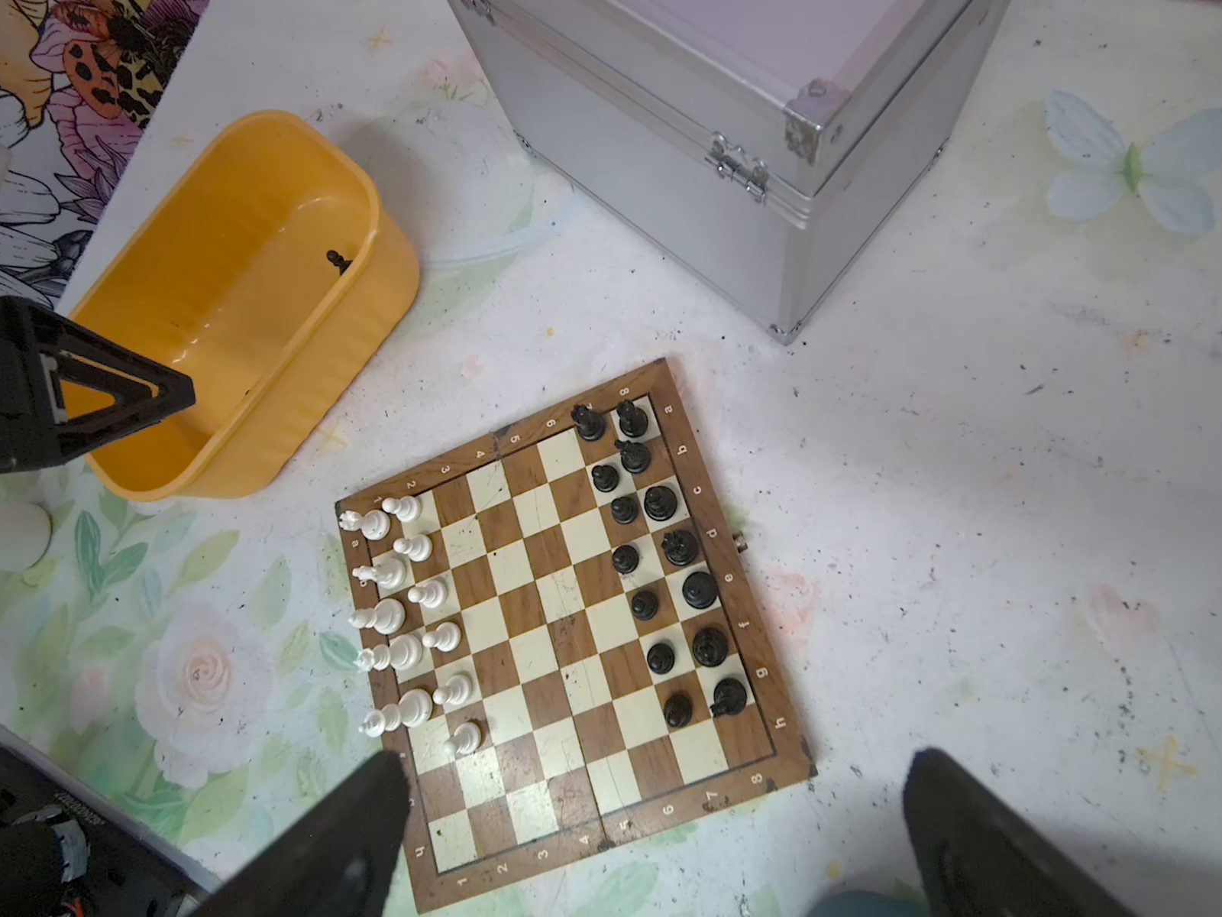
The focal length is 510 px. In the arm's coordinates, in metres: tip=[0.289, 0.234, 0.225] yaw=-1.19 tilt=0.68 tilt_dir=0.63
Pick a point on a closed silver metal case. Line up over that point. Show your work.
Closed silver metal case: at (730, 119)
Where the gripper would land: (718, 652)
Error right in the picture: about 0.017 m
Error up in the picture: about 0.199 m
Picture right, in the arm's axes = (cos(yaw), sin(yaw)) = (cos(-1.19), sin(-1.19)) = (0.372, -0.928)
Picture up, in the arm's axes = (-sin(yaw), cos(yaw)) = (0.928, 0.372)
Move = error right * picture right + error up * picture up = 0.017 * (0.372, -0.928) + 0.199 * (0.928, 0.372) = (0.191, 0.058) m
New position = tip + move = (0.289, 0.234) + (0.191, 0.058) = (0.480, 0.292) m
Distance to move = sqrt(0.191^2 + 0.058^2) = 0.200 m
Lined up before moving (within 0.02 m)? 0.200 >= 0.02, so no
